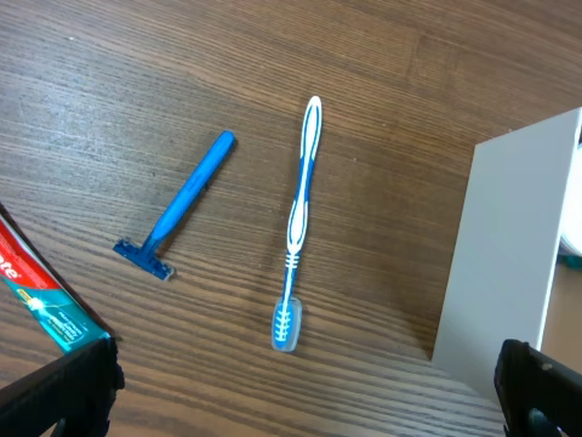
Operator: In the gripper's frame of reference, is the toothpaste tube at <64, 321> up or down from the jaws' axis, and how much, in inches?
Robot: 3.9 inches down.
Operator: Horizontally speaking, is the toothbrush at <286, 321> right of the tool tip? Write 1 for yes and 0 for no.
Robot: 0
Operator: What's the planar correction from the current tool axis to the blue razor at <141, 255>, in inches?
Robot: 4.4 inches to the left, 2.6 inches down.
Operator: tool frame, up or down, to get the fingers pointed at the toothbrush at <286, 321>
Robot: Down.
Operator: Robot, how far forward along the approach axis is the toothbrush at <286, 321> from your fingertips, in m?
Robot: ~0.143 metres.
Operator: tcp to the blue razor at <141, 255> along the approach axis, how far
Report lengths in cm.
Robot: ~15.5 centimetres.
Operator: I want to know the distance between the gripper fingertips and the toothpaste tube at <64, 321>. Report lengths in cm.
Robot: ~22.6 centimetres.
